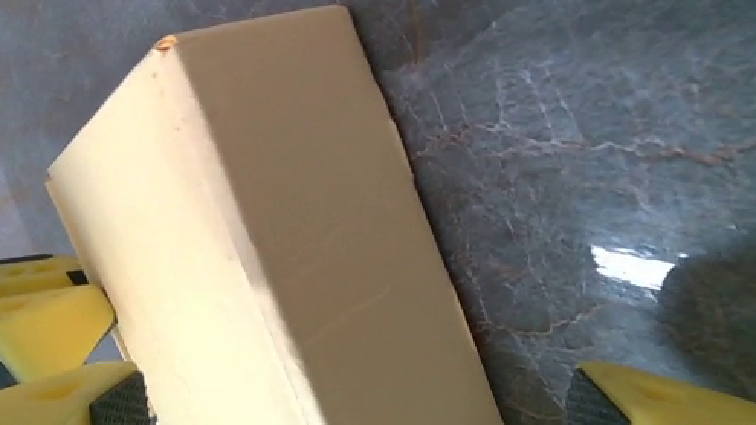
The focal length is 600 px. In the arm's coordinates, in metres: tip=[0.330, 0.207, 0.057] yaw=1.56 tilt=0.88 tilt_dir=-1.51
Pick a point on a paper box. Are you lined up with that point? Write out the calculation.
Paper box: at (272, 262)
Spot straight below the gripper: (511, 281)
Gap right in the image ≈ -0.023 m
Gap up in the image ≈ 0.011 m
Image right, in the arm's axes = (cos(yaw), sin(yaw)) = (cos(1.56), sin(1.56)) = (0.011, 1.000)
Image up, in the arm's axes = (-sin(yaw), cos(yaw)) = (-1.000, 0.011)
Move = gap right × image right + gap up × image up = -0.023 × (0.011, 1.000) + 0.011 × (-1.000, 0.011) = (-0.011, -0.023) m
Target = tip + move = (0.330, 0.207) + (-0.011, -0.023) = (0.319, 0.184) m
Distance to move = √((-0.011)² + (-0.023)²) = 0.025 m
Lined up (within 0.02 m)? 0.025 ≥ 0.02, so no
